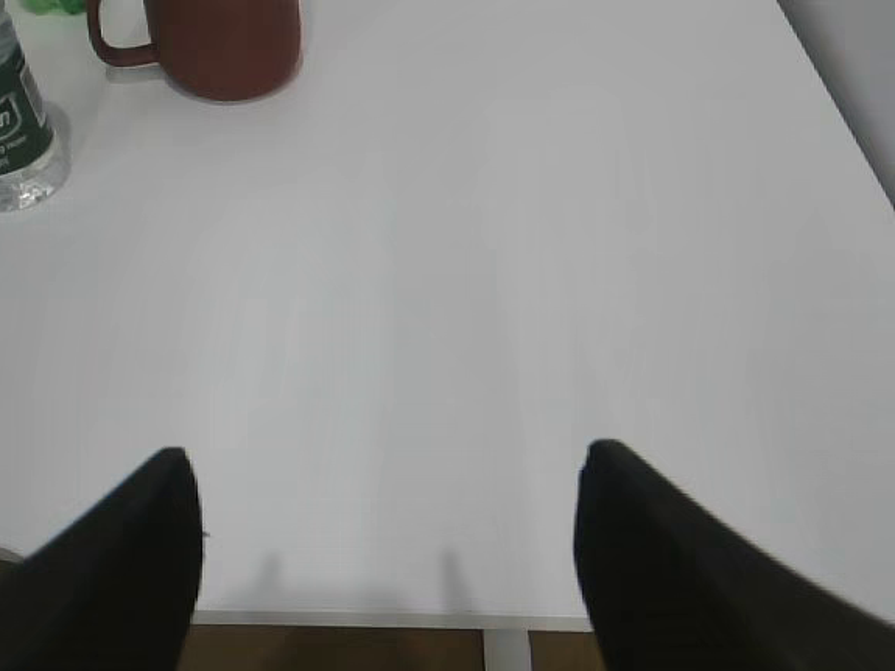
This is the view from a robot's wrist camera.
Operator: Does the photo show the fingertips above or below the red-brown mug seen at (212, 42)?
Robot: Below
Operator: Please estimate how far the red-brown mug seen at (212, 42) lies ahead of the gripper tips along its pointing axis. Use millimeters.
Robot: 339 mm
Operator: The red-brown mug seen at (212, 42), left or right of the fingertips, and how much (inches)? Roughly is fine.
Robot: Left by 3 in
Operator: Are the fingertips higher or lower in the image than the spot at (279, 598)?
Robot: Higher
